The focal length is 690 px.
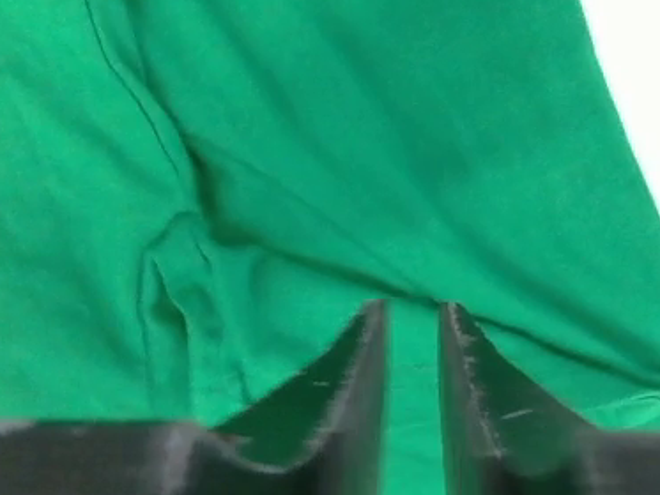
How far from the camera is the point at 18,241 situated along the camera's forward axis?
18.3cm

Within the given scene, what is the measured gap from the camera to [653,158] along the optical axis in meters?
0.205

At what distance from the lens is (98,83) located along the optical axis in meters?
0.177

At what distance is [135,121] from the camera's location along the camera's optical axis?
0.180m

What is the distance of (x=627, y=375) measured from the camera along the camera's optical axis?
0.219 metres

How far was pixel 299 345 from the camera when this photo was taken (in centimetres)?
19.9

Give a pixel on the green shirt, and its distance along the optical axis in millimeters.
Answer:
[282, 48], 176 millimeters

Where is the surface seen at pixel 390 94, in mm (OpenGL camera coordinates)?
(16, 41, -184)

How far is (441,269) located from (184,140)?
77 millimetres

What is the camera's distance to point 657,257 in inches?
8.21

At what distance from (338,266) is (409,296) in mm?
22

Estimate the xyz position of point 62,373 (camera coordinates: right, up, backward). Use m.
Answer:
(-0.072, -0.034, -0.197)

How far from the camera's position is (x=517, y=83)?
0.181 m

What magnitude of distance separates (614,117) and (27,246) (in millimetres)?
161

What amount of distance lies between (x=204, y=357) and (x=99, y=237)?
0.143 feet
